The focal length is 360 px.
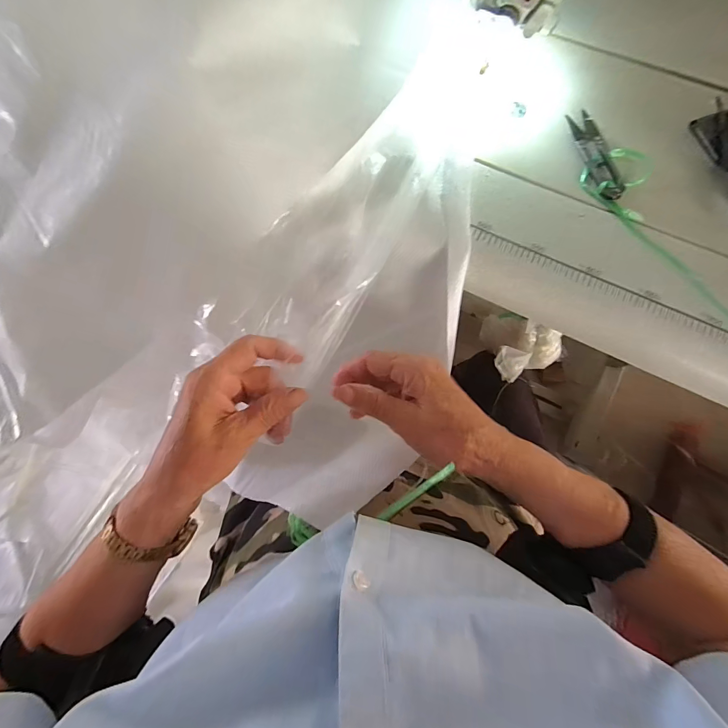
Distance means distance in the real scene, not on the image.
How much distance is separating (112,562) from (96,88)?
345mm

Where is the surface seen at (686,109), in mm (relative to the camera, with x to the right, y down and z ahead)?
(299, -236, 337)

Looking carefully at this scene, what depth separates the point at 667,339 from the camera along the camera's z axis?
305 millimetres

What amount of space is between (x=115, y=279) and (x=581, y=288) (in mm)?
400

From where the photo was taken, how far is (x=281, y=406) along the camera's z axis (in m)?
0.25

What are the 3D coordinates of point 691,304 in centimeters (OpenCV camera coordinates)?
(26.7, -4.8, 29.7)

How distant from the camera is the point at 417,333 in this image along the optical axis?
1.167 ft

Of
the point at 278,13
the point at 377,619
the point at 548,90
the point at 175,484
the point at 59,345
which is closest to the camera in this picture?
the point at 377,619

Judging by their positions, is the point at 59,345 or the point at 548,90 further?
the point at 548,90

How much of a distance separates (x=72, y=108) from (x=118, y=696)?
39.6 centimetres

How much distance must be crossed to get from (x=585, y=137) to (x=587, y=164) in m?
0.03

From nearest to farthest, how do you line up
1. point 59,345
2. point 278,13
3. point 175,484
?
1. point 175,484
2. point 278,13
3. point 59,345

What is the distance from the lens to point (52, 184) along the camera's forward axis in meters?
0.31

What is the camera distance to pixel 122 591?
0.785 feet

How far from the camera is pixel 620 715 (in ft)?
0.54

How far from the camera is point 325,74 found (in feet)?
0.99

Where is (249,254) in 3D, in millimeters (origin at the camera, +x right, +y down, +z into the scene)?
(-98, -94, 312)

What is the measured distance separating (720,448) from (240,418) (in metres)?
0.96

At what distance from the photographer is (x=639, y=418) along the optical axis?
86.1 centimetres

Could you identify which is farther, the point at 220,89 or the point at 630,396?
the point at 630,396

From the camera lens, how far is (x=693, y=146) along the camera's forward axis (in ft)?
1.09

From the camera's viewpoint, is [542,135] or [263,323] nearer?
[263,323]

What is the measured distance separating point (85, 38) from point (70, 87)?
3.8 cm
